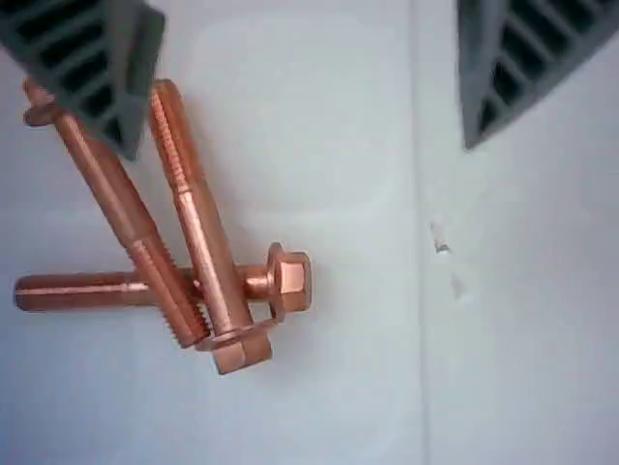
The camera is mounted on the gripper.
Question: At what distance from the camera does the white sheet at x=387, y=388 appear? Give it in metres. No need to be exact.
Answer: 0.24 metres

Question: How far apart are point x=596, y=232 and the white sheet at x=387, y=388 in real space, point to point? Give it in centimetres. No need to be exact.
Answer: 14 centimetres

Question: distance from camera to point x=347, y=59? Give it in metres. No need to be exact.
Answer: 0.26 metres

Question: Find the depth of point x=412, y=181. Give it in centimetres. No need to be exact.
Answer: 26 centimetres

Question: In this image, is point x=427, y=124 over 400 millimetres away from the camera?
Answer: No

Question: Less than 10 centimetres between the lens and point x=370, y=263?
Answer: No

